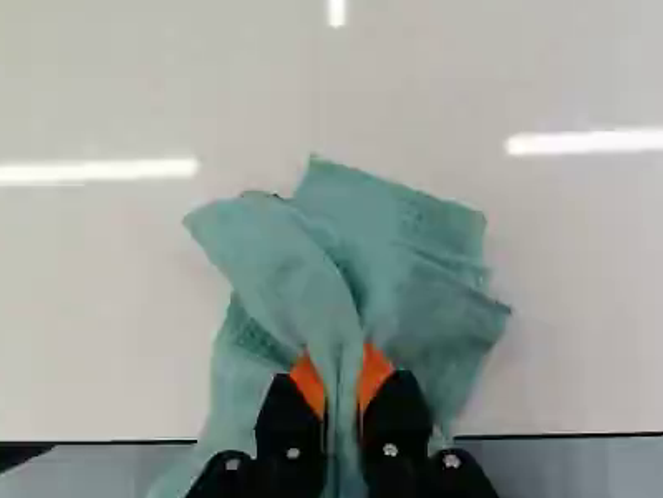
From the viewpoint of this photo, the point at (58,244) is 25 centimetres away.
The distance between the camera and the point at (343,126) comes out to 26 centimetres.
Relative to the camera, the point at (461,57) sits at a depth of 26 centimetres.
